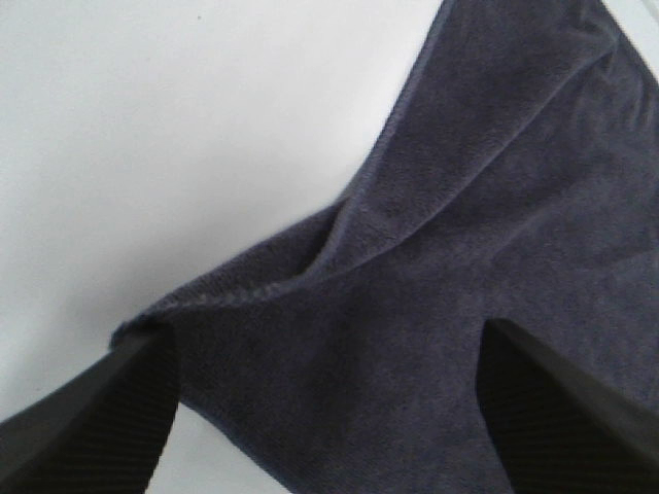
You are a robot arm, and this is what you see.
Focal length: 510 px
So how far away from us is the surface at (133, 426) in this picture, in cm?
approx. 9.4 centimeters
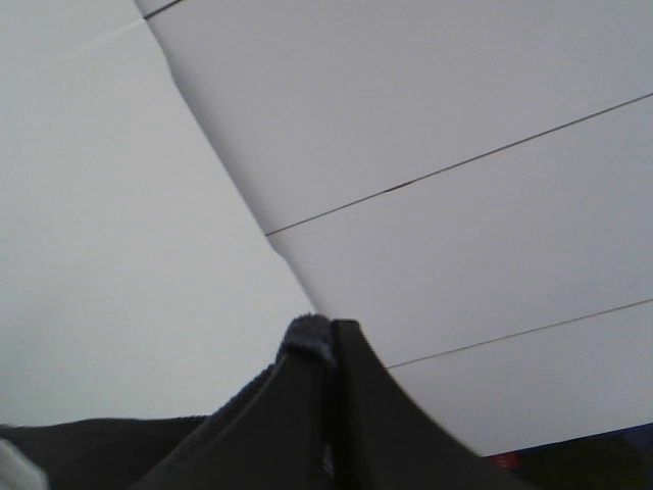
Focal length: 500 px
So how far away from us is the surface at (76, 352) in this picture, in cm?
approx. 42.9 centimeters
